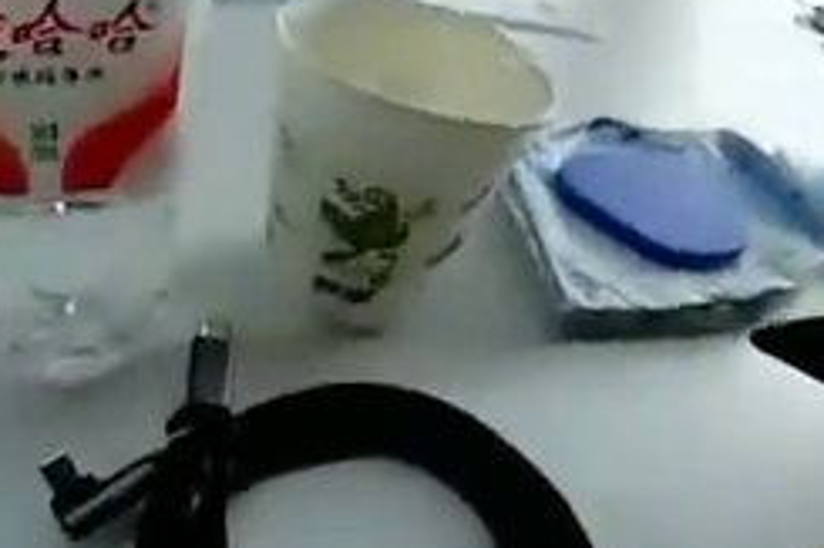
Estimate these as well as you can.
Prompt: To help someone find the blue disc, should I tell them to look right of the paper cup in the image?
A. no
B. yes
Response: B. yes

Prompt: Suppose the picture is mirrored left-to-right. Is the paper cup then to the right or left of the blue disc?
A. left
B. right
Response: B. right

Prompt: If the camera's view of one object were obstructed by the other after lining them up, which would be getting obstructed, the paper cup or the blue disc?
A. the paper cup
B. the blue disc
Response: B. the blue disc

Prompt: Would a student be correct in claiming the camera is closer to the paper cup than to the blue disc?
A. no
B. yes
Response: B. yes

